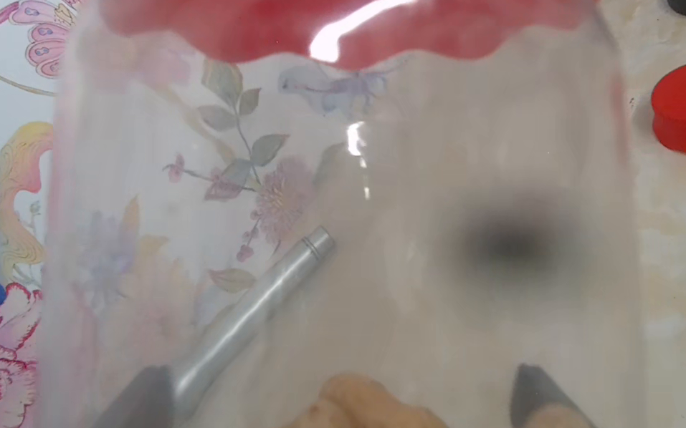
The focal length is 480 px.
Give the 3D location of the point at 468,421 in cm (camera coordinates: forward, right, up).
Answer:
(27.3, 6.5, -9.8)

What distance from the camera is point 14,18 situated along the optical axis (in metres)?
0.387

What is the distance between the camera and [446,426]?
8.4 cm

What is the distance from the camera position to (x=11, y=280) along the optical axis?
0.419m

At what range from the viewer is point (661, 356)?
0.967ft

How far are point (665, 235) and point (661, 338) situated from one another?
0.069 meters

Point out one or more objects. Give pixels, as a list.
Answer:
- clear jar [332, 227]

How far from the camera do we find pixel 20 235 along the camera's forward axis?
1.369ft

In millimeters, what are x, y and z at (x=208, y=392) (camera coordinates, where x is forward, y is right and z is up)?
(225, -58, -70)

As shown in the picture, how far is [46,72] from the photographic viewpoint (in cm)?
40.8

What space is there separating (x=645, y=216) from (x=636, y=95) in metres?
0.127

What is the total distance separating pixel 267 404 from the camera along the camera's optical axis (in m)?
0.267

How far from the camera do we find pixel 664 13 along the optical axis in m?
0.452
